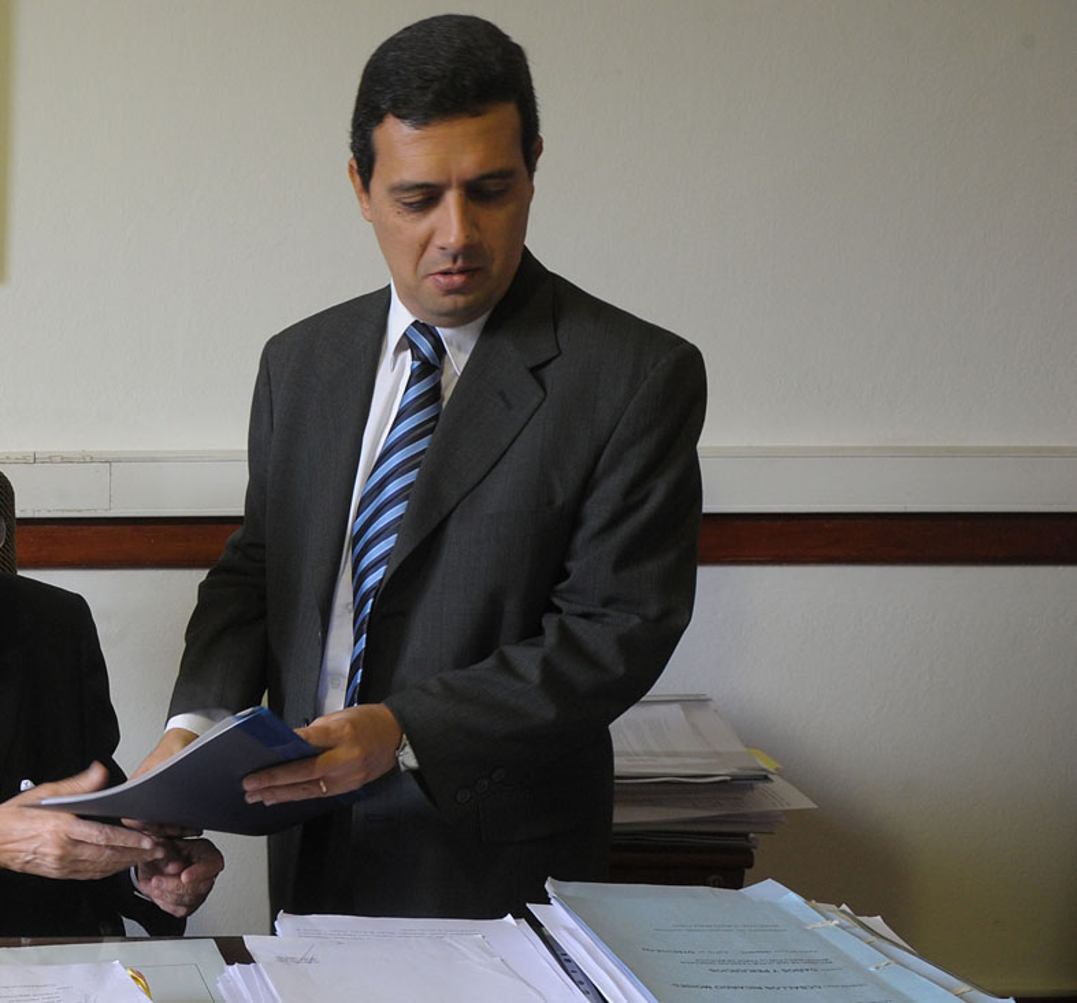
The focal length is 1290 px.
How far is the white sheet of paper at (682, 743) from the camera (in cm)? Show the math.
Endpoints: (615, 774), (772, 769)
True size ≈ 27.3 cm
Size in pixels = √((772 − 615)² + (774 − 769)²) = 157 px
Distance = focal length × true size / size in pixels = 1290 × 27.3 / 157 = 224.3 cm
